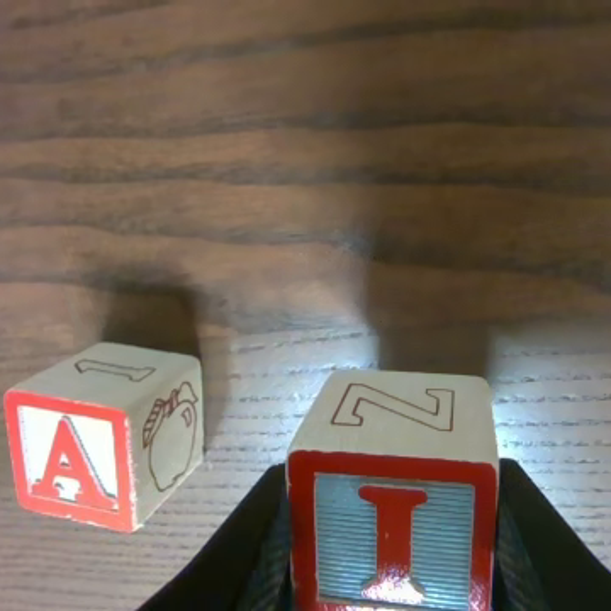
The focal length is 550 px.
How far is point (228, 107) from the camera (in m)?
0.12
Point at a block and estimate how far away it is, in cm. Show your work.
Pixel: (392, 465)
Opposite edges: (289, 491), (496, 491)
Apparent span = 496 − 289 = 207 px
True span ≈ 2.9 cm
Distance from the camera = focal length × true span ÷ apparent span = 550 × 2.9 ÷ 207 = 7.7 cm
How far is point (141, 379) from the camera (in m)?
0.12
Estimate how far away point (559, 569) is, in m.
0.06
